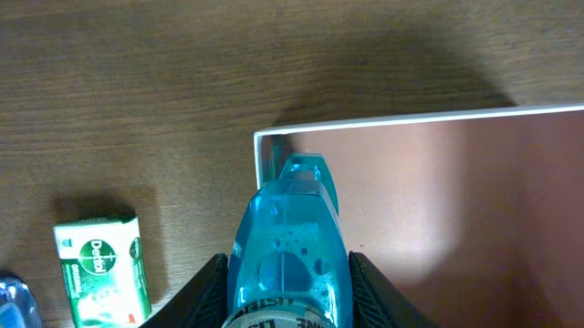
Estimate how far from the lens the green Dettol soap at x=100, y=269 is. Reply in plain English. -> The camera sees the green Dettol soap at x=100, y=269 at a depth of 223 millimeters.
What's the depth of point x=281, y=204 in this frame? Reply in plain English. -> Point x=281, y=204 is at a depth of 85 millimeters.
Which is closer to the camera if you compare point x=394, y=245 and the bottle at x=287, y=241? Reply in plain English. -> Of the two, point x=394, y=245 and the bottle at x=287, y=241, the one nearest the camera is the bottle at x=287, y=241.
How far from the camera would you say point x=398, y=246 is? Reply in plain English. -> The z-distance from the camera to point x=398, y=246 is 243 millimeters.
